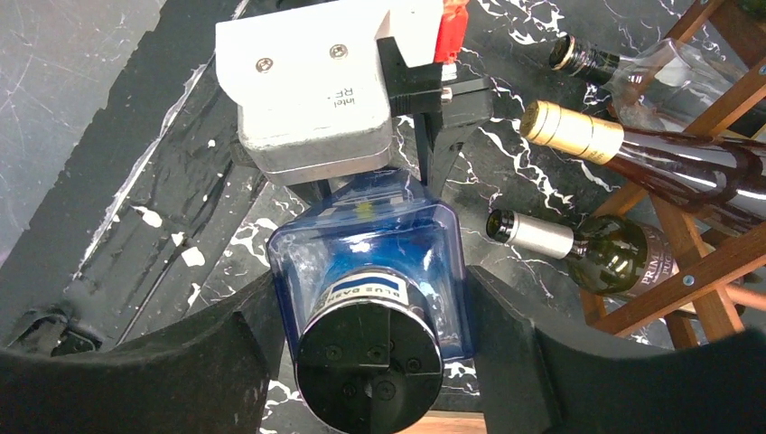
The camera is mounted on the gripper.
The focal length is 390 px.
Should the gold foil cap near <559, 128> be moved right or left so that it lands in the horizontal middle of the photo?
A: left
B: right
A: left
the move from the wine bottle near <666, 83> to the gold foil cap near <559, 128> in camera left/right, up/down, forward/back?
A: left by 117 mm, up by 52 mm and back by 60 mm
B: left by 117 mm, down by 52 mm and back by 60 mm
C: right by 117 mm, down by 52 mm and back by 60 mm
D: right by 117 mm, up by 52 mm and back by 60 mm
B: left by 117 mm, down by 52 mm and back by 60 mm
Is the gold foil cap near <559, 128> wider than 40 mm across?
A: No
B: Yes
A: No
